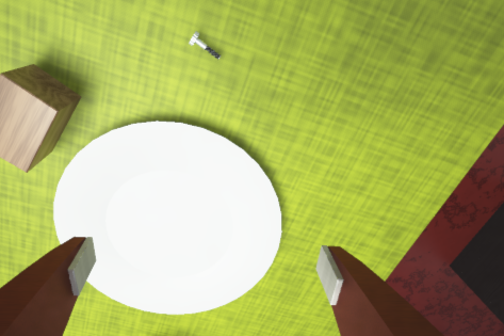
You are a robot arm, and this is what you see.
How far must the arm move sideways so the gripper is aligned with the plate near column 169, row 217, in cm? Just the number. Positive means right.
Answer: -4.8
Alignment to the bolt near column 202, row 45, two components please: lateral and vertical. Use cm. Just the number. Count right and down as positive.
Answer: (-0.8, -7.0)
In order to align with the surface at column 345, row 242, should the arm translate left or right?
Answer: right
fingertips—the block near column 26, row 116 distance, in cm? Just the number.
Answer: 22.4
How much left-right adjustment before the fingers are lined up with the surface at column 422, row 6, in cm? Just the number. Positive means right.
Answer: +18.0
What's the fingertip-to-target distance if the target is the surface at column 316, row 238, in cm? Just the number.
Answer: 29.2
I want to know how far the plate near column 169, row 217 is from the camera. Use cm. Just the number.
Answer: 39.5
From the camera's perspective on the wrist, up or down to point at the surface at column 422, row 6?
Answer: up
